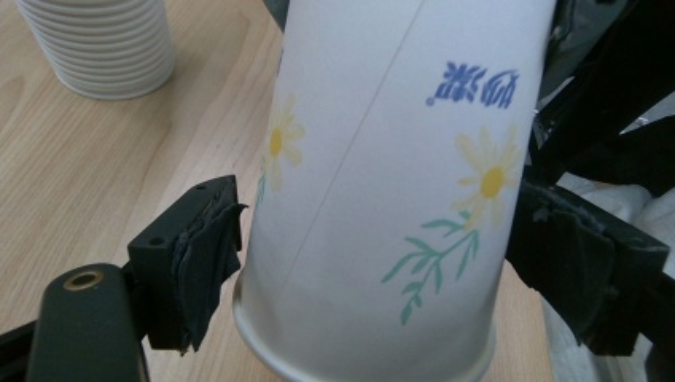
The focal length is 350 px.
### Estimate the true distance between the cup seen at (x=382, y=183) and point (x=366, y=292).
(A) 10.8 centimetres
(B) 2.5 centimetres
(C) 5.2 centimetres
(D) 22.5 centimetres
B

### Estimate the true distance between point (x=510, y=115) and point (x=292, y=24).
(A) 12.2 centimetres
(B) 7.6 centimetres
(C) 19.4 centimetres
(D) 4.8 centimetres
D

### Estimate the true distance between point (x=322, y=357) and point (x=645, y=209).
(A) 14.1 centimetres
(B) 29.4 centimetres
B

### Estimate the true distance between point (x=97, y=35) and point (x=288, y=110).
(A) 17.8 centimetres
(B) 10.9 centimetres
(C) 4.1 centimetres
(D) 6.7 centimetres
A

